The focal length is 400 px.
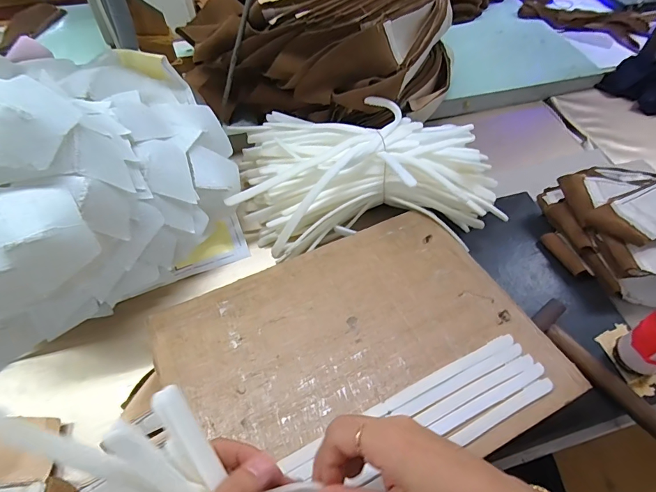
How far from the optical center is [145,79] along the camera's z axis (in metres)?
0.495

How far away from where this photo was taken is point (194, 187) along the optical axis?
19.07 inches

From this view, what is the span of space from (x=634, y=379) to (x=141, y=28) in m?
0.719

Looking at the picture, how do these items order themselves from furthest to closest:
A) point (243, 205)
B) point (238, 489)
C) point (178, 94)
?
point (243, 205), point (178, 94), point (238, 489)

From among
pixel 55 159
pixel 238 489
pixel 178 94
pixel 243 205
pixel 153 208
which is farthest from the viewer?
pixel 243 205

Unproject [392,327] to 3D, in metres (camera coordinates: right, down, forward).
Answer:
(0.071, 0.089, 0.432)

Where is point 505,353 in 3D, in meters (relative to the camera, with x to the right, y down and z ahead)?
(0.182, 0.110, 0.400)

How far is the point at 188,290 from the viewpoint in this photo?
20.64 inches

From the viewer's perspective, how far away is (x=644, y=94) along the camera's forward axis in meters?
0.727

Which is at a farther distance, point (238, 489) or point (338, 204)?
point (338, 204)

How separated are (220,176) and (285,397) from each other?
0.928 feet

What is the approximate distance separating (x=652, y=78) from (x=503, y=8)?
37.7 centimetres

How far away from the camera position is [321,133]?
568 mm

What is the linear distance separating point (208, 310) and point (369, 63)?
38.7cm

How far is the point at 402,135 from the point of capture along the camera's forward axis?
0.543 metres

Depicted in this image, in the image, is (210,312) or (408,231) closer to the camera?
(210,312)

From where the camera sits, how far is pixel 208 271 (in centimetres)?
54.4

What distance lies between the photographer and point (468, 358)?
39.9 centimetres

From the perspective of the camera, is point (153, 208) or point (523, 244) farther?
point (523, 244)

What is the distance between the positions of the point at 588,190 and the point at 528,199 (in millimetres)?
85

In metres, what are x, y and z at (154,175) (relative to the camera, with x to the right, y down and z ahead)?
(-0.194, -0.079, 0.448)

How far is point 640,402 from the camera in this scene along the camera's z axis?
0.403m

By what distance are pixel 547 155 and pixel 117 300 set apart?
0.721 m
